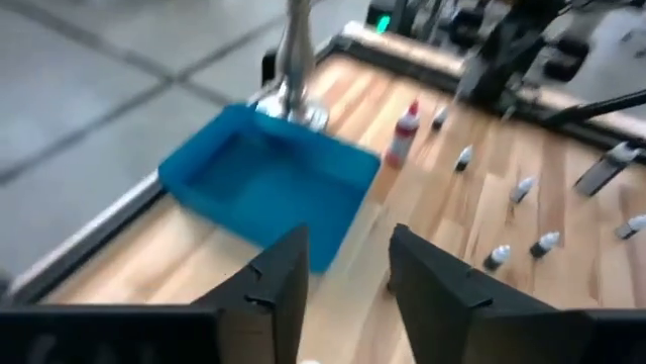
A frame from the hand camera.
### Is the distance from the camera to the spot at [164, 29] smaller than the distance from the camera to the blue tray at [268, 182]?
no

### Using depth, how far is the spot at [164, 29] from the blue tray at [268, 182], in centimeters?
291.6 cm

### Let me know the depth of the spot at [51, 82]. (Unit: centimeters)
213.2 cm

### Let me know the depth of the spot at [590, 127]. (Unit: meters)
0.780 m

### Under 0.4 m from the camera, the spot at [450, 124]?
no

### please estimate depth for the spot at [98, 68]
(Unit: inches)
90.3 in

